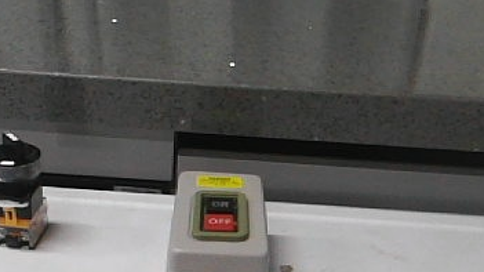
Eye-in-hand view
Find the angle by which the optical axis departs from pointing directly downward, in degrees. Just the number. 67
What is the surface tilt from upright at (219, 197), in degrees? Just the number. 88
